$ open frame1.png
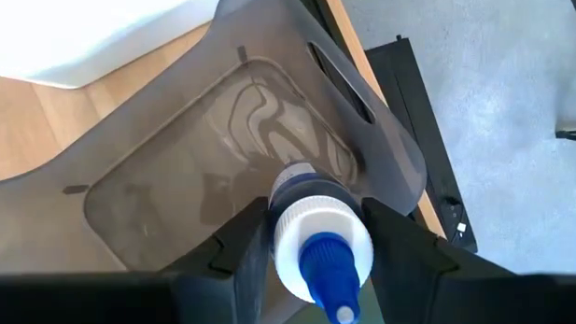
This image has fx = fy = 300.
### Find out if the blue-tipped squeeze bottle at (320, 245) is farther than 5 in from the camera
no

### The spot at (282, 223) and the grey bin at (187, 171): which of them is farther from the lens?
the grey bin at (187, 171)

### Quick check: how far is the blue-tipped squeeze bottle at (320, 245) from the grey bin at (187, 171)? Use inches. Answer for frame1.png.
about 6.4 in

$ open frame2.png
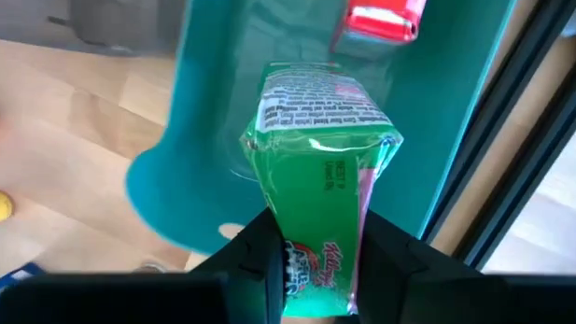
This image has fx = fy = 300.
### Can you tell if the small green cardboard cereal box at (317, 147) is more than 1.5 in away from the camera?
yes

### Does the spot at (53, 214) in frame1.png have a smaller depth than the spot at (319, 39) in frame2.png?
yes

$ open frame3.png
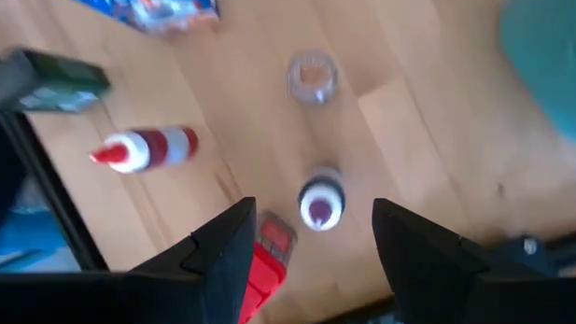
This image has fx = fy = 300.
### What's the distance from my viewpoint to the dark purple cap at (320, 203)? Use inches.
about 7.8 in

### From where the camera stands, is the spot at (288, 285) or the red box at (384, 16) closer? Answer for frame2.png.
the spot at (288, 285)

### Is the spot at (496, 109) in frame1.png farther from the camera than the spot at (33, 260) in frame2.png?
yes

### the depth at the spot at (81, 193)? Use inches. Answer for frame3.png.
about 13.4 in

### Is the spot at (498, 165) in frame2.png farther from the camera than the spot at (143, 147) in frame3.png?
yes

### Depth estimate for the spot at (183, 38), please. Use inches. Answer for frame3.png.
about 11.7 in

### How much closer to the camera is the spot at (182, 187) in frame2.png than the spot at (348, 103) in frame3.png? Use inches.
1.8 in

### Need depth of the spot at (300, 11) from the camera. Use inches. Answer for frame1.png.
about 8.4 in

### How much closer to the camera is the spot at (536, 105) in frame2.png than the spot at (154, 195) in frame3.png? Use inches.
2.3 in

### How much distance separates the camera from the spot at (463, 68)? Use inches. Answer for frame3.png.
about 10.3 in

